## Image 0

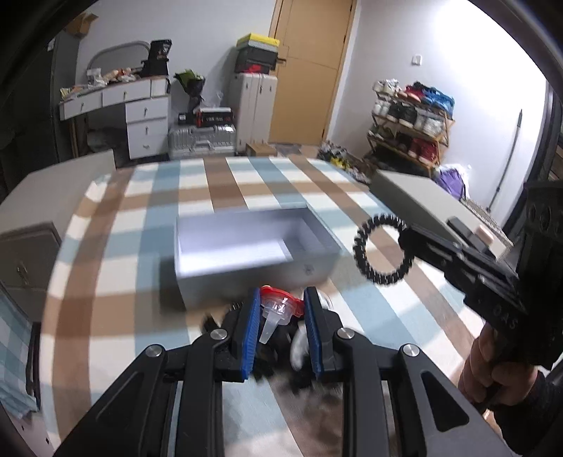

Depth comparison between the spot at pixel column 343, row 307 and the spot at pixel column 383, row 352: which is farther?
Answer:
spot at pixel column 343, row 307
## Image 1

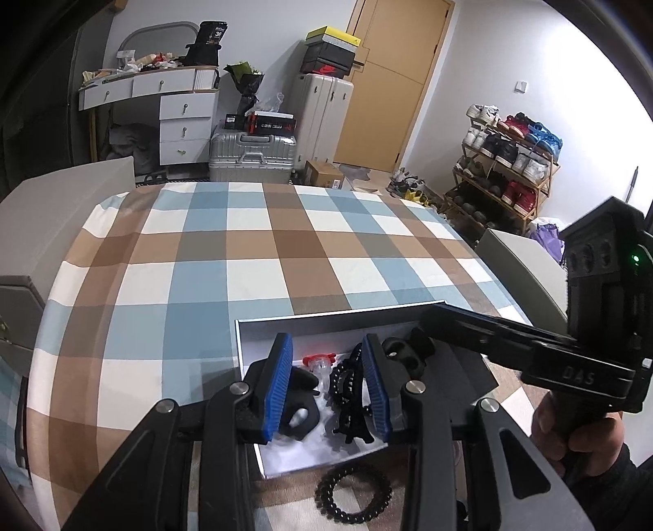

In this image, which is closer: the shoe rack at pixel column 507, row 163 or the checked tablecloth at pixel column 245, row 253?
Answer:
checked tablecloth
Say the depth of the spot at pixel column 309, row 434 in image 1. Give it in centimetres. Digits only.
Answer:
15.9
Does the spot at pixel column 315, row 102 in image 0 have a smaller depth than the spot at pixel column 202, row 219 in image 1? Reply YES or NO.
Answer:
NO.
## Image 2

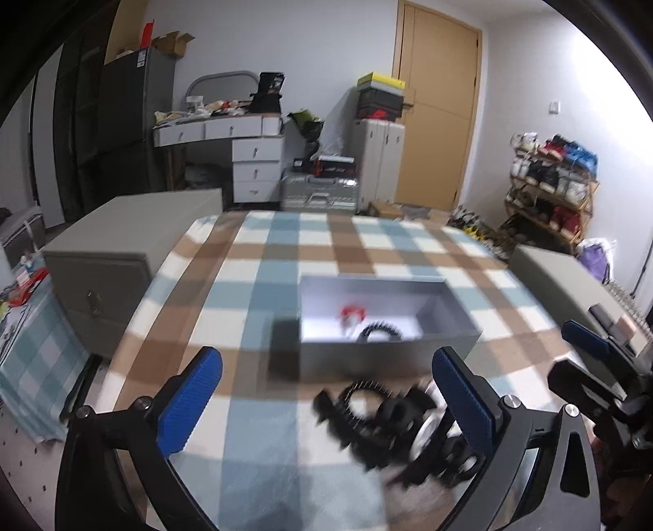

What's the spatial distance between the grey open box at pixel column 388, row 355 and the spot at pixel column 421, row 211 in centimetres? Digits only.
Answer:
225.3
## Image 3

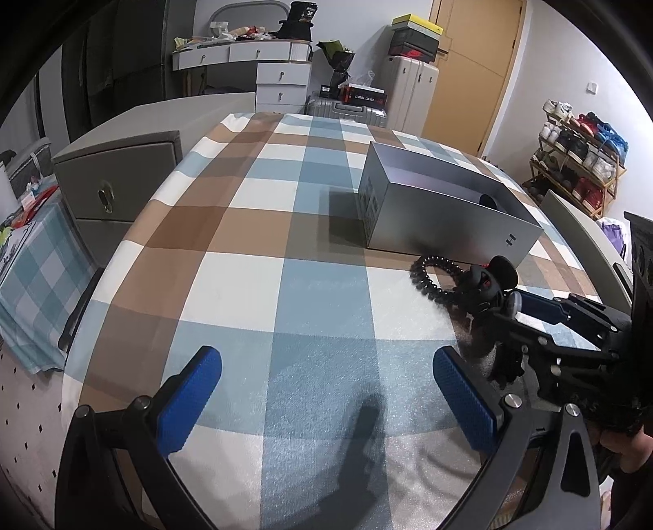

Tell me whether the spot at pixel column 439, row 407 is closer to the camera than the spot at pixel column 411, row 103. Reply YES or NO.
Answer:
YES.
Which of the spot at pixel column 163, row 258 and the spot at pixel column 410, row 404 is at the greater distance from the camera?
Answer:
spot at pixel column 163, row 258
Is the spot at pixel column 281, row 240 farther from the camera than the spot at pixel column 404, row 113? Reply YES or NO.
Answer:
NO.
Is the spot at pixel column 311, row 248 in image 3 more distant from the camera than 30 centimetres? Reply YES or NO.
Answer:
NO.
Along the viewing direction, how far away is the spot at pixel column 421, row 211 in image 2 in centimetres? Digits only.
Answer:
218.2
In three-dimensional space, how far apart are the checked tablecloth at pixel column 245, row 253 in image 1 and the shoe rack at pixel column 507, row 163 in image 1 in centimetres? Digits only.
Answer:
150.8
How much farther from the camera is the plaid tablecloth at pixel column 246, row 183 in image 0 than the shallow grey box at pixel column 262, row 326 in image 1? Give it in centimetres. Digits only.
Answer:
30.5
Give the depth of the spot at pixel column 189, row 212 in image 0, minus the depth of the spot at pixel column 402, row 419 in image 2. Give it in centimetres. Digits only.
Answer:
18.1
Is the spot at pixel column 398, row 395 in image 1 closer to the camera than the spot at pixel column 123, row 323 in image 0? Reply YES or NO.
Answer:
YES.
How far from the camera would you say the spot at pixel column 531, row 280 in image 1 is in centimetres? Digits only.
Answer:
37.6
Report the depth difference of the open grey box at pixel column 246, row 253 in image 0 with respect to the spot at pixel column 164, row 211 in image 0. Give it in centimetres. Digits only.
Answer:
-4.6
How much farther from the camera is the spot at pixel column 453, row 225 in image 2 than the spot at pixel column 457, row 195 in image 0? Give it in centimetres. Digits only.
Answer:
78.0
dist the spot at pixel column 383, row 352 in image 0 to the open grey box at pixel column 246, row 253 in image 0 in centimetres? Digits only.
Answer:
24.6
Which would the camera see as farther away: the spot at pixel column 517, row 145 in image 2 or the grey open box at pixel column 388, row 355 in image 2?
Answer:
spot at pixel column 517, row 145 in image 2
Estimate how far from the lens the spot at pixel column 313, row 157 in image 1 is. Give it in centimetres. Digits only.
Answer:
149.4
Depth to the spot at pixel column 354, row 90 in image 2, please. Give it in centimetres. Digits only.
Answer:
162.6
